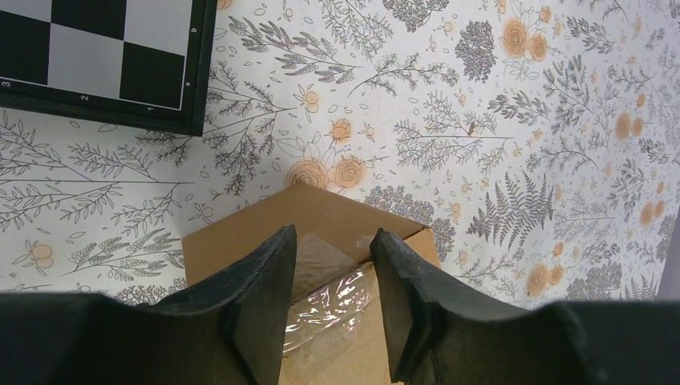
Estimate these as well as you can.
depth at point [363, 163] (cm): 32.3
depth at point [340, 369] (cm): 15.2
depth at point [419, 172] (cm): 35.3
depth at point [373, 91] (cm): 31.5
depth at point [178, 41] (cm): 22.5
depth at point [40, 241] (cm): 22.6
